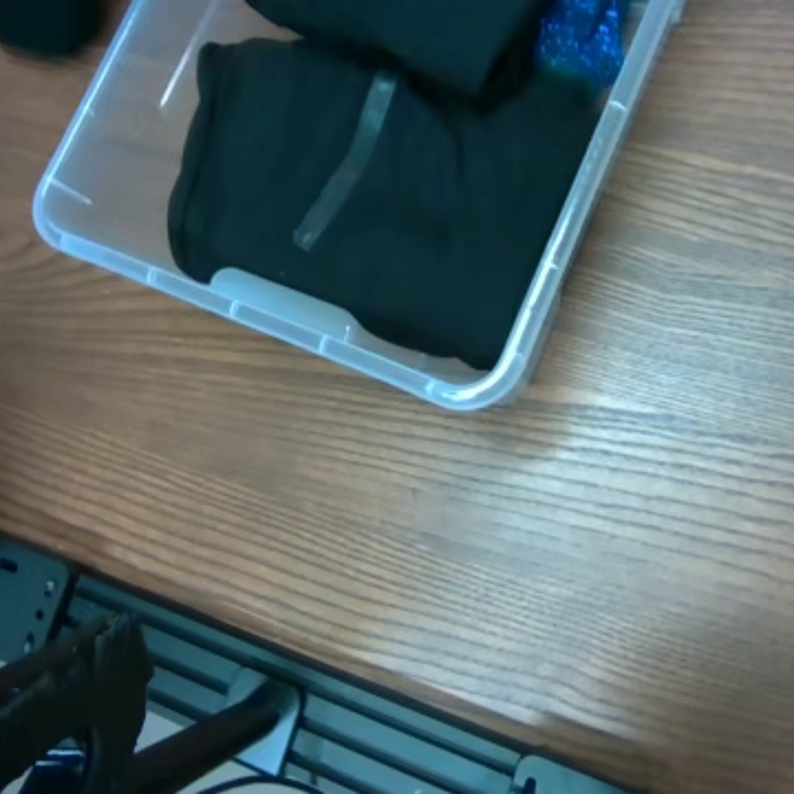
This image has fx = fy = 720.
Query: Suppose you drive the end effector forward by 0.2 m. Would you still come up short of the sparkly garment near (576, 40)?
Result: Yes
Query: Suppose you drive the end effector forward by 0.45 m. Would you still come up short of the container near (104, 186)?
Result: No
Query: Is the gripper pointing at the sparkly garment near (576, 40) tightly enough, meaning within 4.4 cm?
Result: No
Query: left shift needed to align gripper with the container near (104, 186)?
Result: Yes
